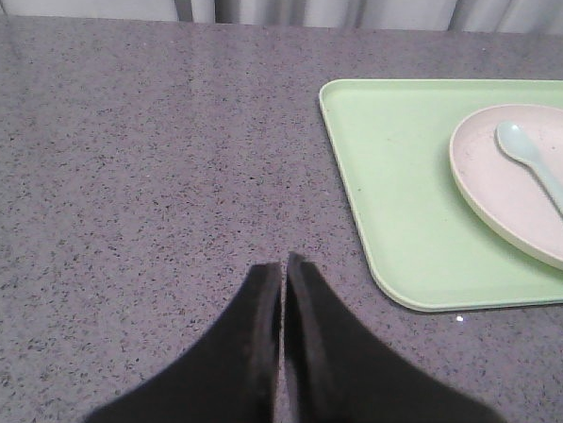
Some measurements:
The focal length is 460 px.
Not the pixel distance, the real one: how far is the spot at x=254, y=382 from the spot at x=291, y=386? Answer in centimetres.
roughly 4.9 cm

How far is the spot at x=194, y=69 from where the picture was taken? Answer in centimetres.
48.4 cm.

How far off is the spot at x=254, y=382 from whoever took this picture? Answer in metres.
Estimated at 0.063 m.

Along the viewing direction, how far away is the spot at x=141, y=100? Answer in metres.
0.440 m from the camera.

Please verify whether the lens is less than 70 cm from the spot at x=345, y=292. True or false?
true

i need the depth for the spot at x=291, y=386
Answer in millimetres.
It's 109 mm away.

